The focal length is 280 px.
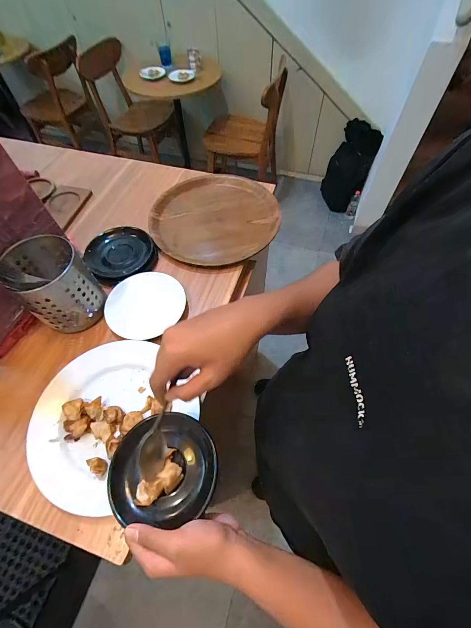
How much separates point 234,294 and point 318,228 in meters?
1.653

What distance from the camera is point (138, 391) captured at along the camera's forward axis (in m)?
0.458

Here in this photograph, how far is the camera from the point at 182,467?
34.9 centimetres

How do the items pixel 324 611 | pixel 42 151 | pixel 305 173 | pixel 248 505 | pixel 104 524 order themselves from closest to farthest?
pixel 324 611 < pixel 104 524 < pixel 42 151 < pixel 248 505 < pixel 305 173

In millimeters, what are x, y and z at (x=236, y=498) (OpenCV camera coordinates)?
(4, 800, 1179)

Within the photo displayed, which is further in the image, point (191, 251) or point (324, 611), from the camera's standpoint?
point (191, 251)

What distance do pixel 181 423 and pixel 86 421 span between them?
160mm

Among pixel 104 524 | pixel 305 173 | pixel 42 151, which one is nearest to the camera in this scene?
pixel 104 524

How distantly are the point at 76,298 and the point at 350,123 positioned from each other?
6.341 feet

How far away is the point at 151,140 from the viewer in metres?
2.345

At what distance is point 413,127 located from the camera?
1353 mm

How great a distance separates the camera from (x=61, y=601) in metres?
1.014

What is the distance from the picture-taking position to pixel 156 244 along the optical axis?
0.618 metres

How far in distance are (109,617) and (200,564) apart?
1.220 m

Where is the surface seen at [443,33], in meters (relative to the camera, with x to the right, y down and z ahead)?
(0.758, -1.021, 1.092)

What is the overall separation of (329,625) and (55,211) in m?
0.912

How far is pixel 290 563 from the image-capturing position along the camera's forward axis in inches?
12.01

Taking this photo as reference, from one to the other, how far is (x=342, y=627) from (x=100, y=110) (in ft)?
8.802

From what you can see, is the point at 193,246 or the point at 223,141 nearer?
the point at 193,246

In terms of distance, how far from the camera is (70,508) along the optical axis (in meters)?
0.361

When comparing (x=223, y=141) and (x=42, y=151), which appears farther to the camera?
(x=223, y=141)

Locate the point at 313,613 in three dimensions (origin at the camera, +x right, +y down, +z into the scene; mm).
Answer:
(78, 300, 268)

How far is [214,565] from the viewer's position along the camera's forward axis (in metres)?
0.282
